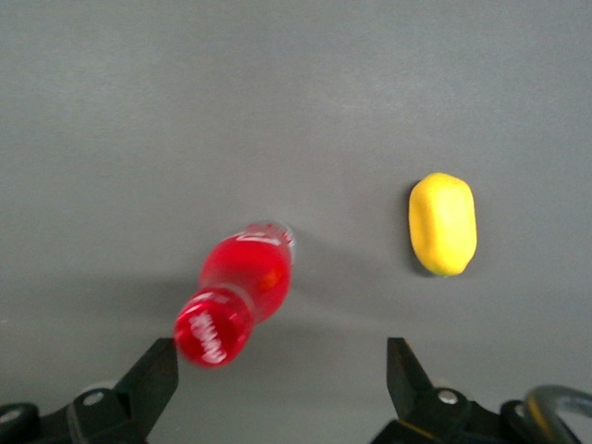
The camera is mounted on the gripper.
the bottle at (231, 289) approach-axis distance ahead of gripper: 1 cm
planar gripper move to the bottle at (231, 289): left by 2 cm, up by 2 cm
